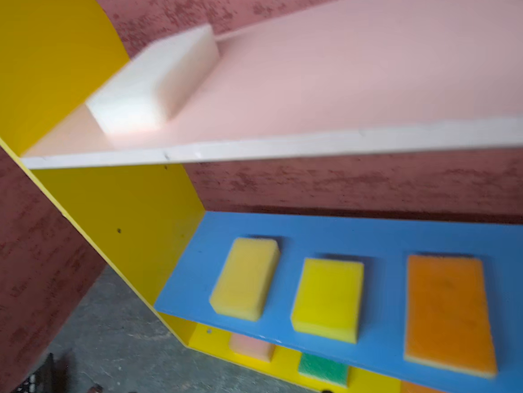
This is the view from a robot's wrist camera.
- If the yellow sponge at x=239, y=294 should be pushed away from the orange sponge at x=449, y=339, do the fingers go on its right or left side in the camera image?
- right
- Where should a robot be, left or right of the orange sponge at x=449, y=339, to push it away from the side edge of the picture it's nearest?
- right
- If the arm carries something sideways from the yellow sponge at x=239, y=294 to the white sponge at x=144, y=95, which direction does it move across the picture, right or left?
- left
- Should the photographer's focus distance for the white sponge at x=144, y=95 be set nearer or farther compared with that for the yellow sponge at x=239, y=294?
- nearer
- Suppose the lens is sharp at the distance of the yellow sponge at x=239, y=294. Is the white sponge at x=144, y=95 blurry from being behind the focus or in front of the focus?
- in front of the focus
